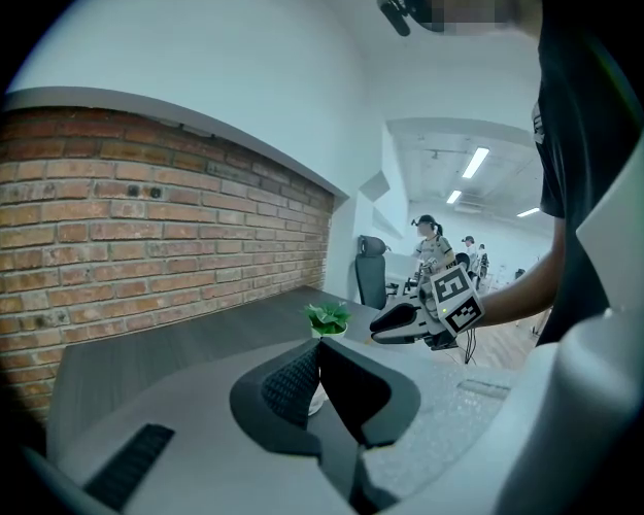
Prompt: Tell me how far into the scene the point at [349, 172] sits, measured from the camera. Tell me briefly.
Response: Seen from the camera, the point at [349, 172] lies at a depth of 104.0 centimetres.

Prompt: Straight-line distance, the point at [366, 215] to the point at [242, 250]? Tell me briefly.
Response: Taking depth into account, the point at [366, 215] and the point at [242, 250] are 103.3 centimetres apart.

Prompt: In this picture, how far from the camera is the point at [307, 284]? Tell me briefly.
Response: Seen from the camera, the point at [307, 284] lies at a depth of 108.8 centimetres.

